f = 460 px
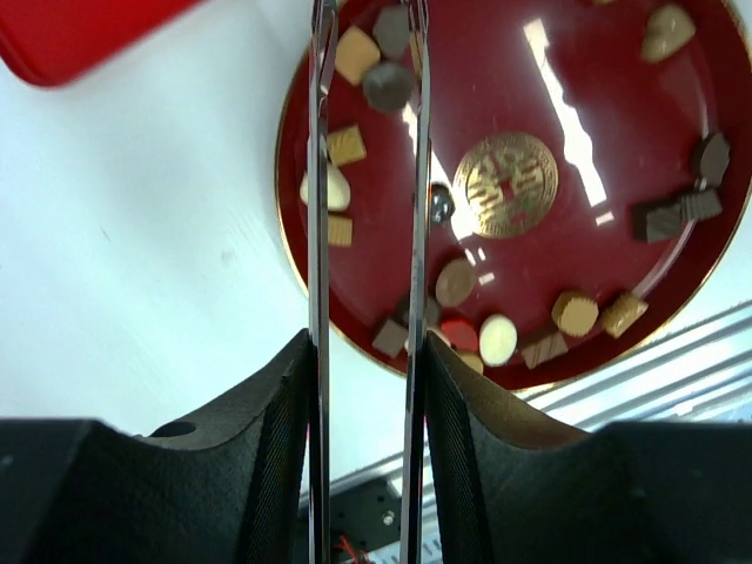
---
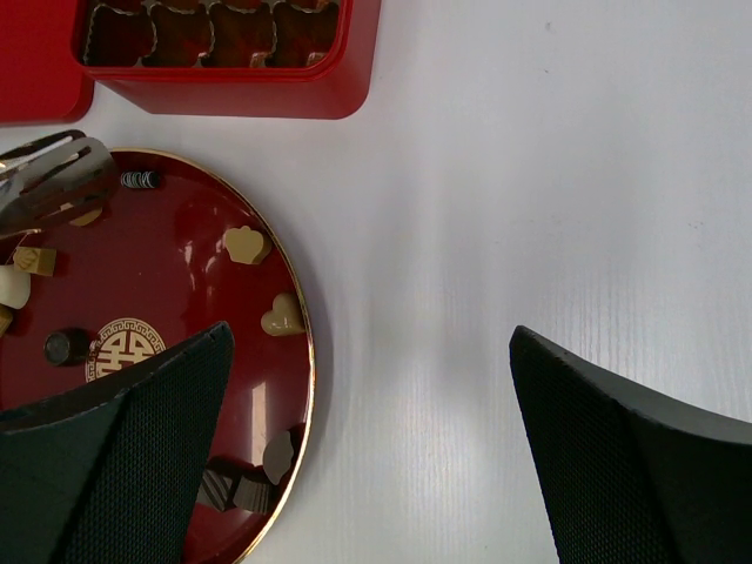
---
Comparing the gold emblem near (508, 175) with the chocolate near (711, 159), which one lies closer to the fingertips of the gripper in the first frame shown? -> the gold emblem
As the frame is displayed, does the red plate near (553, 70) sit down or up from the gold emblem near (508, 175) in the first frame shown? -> up
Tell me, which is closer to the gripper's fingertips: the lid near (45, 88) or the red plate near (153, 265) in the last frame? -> the red plate
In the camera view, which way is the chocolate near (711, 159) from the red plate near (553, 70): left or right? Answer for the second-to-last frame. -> right
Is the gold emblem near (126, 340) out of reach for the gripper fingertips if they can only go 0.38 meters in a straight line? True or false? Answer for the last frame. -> false
